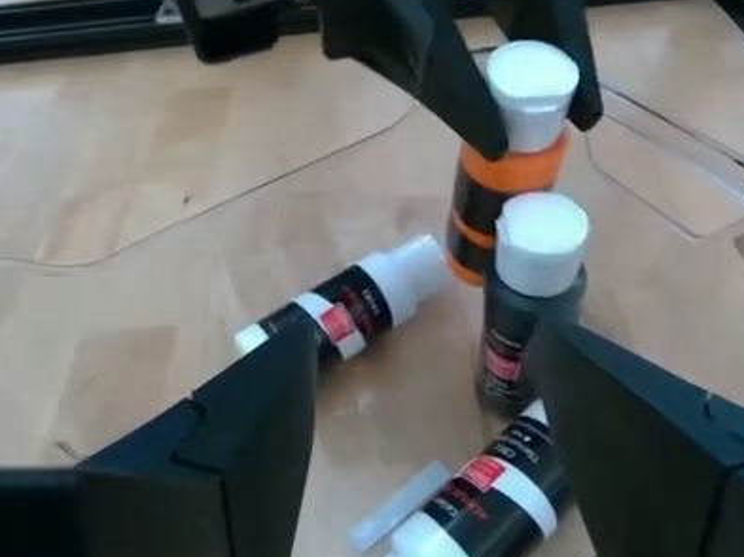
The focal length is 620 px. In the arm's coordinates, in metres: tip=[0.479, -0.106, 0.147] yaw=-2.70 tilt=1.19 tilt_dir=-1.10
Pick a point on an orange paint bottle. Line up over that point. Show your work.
Orange paint bottle: pixel (500, 169)
Spot straight below the gripper: below the picture
Offset right in the picture ≈ 0.029 m
Offset up in the picture ≈ 0.083 m
Picture right, in the arm's axes = (cos(yaw), sin(yaw)) = (cos(-2.70), sin(-2.70)) = (-0.904, -0.427)
Picture up, in the arm's axes = (-sin(yaw), cos(yaw)) = (0.427, -0.904)
Move = offset right * picture right + offset up * picture up = 0.029 * (-0.904, -0.427) + 0.083 * (0.427, -0.904) = (0.009, -0.087) m
Goal = tip + move = (0.479, -0.106) + (0.009, -0.087) = (0.488, -0.193) m
Length of the move = sqrt(0.009^2 + (-0.087)^2) = 0.087 m
Lined up before moving (within 0.02 m)? 0.087 >= 0.02, so no
